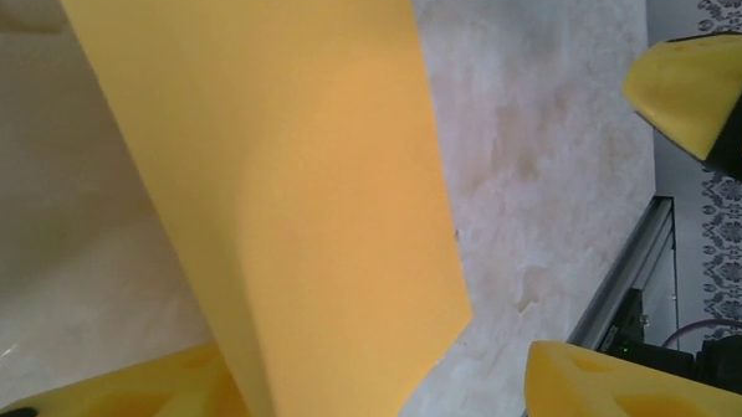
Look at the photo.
Reaching the paper at (x=252, y=49) means the fingers travel 4.3 cm left, 4.4 cm up and 8.2 cm forward.
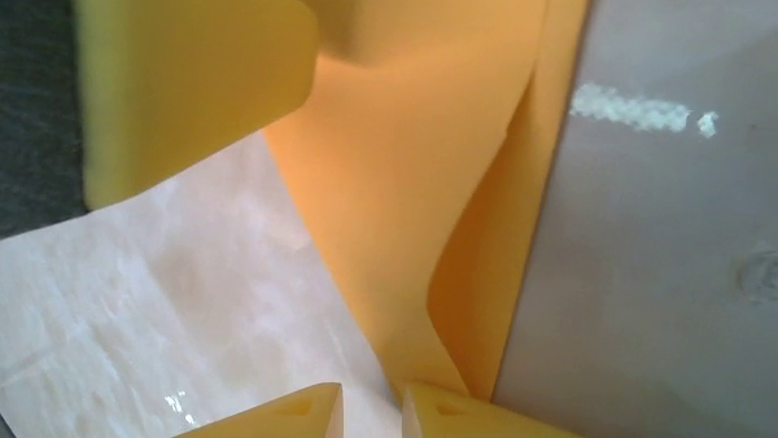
Reaching the paper at (x=449, y=4) means the fingers travel 1.1 cm right, 6.8 cm up and 1.3 cm forward.
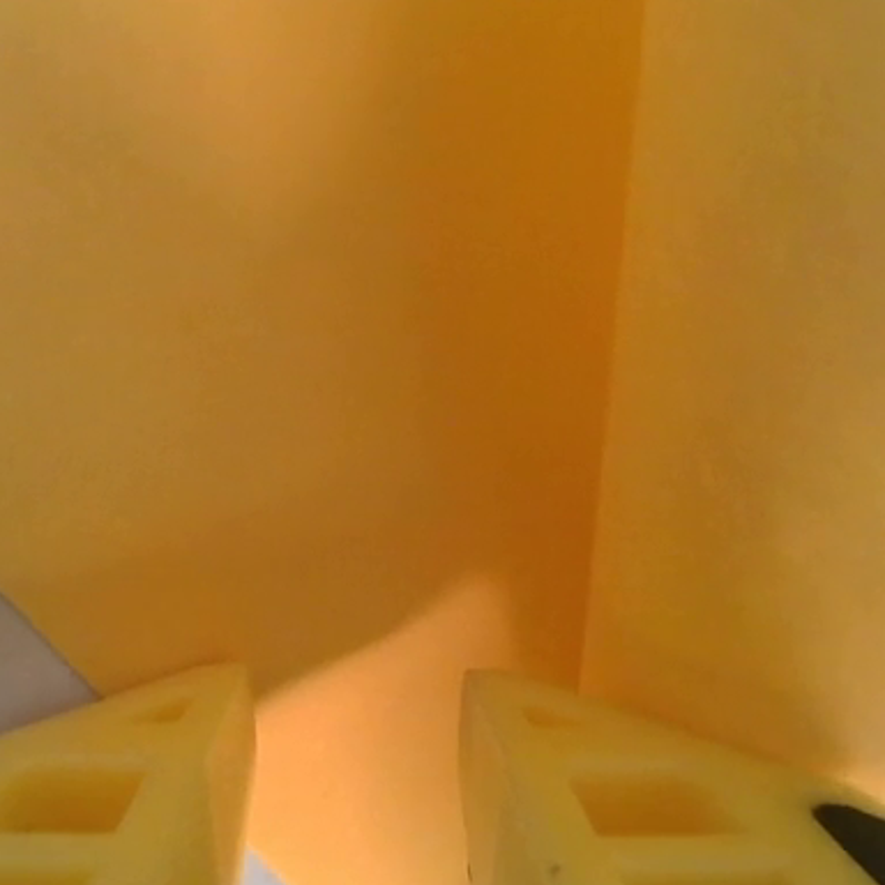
Reaching the paper at (x=275, y=399) means the fingers travel 0.8 cm left, 3.3 cm up and 0.5 cm forward.
